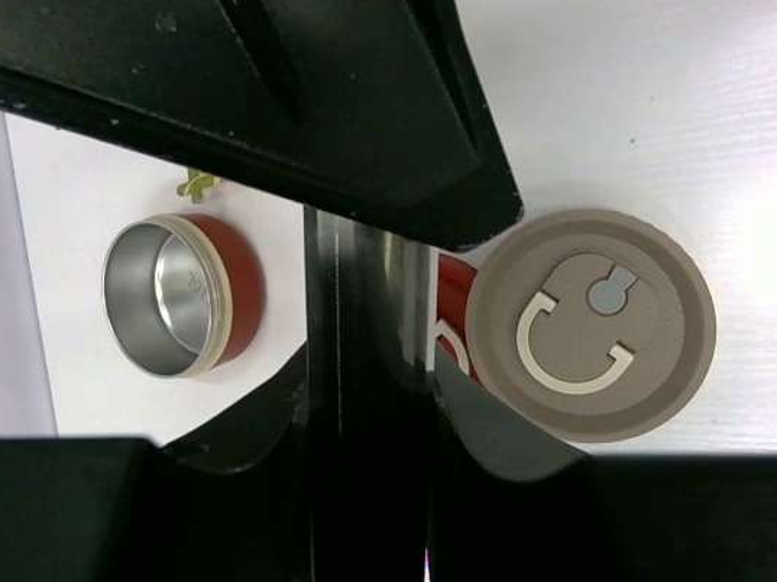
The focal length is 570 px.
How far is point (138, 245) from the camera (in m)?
0.416
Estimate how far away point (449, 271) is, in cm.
31.9
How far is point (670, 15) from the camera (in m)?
0.263
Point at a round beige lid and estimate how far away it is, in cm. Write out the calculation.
Position in the image: (591, 319)
Edges: (495, 251), (691, 397)
Size in the image = sqrt((691 - 495)**2 + (397 - 251)**2) = 244 px
Real size ~ 11.3 cm
Distance from the camera = focal length * real size / size in the image = 570 * 11.3 / 244 = 26.4 cm
